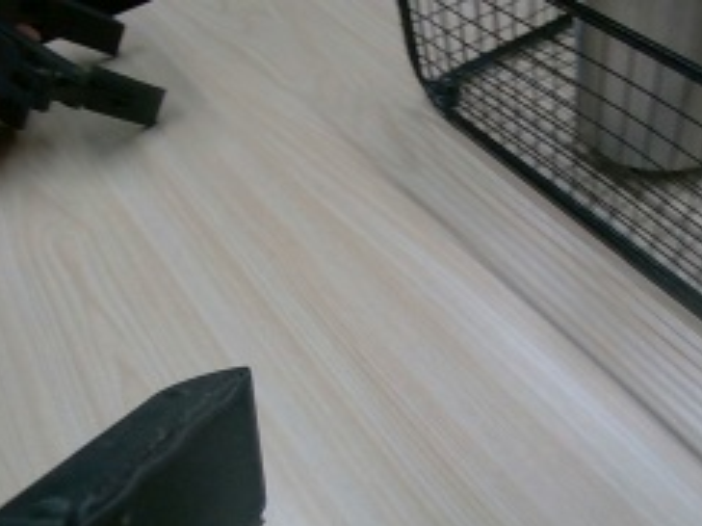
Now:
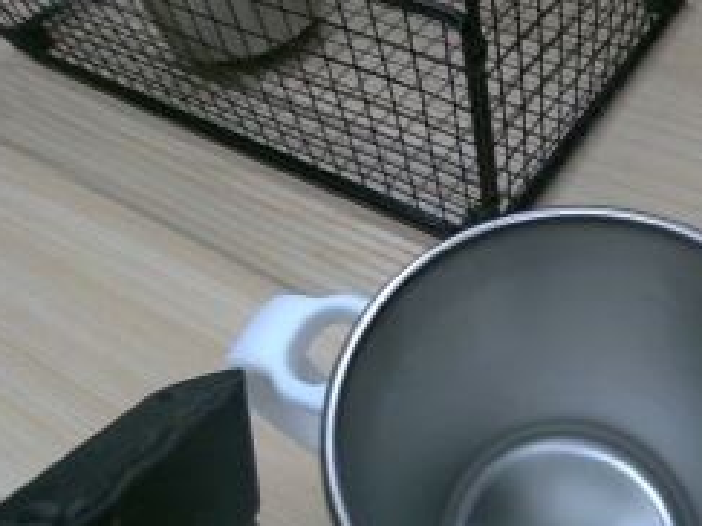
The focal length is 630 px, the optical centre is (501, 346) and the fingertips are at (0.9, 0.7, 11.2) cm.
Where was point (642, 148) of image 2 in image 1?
out of view
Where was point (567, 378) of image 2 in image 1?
out of view
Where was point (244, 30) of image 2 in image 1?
[670, 142]
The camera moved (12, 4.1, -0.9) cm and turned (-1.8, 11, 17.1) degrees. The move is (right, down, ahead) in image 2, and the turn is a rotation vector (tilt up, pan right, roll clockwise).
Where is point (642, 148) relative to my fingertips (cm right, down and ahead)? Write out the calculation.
In image 1: out of view, so can't triangulate
Estimated depth ≈ 27.6 cm
Right of the camera = (x - centre x) * depth / focal length = (642 - 501) * 27.6 / 630 = 6.2 cm
Down from the camera = (y - centre y) * depth / focal length = (148 - 346) * 27.6 / 630 = -8.7 cm
Offset = (right, down, depth) - fingertips = (6.2, -8.7, 27.6) - (0.9, 0.7, 11.2) = (5.3, -9.4, 16.4) cm
Between the fingers? no
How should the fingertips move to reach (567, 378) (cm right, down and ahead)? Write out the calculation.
In image 1: out of view, so can't triangulate
Estimated depth ≈ 12.2 cm
Right of the camera = (x - centre x) * depth / focal length = (567 - 501) * 12.2 / 630 = 1.3 cm
Down from the camera = (y - centre y) * depth / focal length = (378 - 346) * 12.2 / 630 = 0.6 cm
Offset = (right, down, depth) - fingertips = (1.3, 0.6, 12.2) - (0.9, 0.7, 11.2) = (0.4, -0.1, 1.0) cm
Between the fingers? maybe
